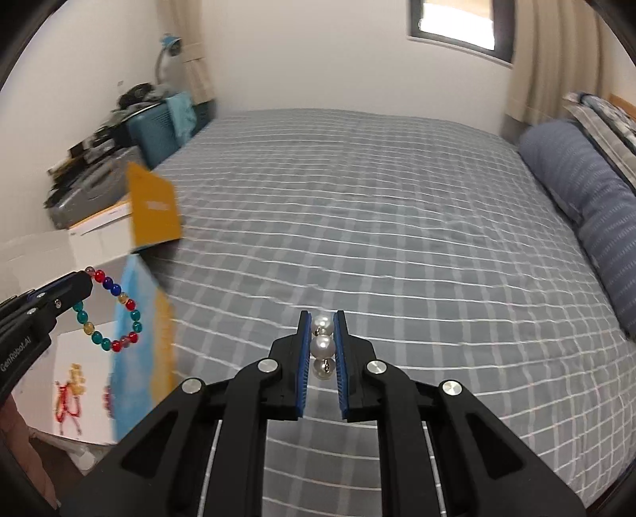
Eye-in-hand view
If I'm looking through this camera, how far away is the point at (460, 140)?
30.5 in.
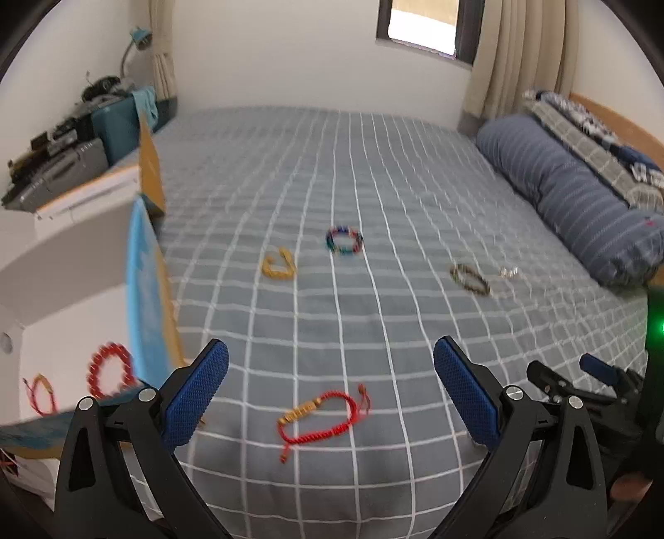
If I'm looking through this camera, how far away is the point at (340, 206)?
18.9 in.
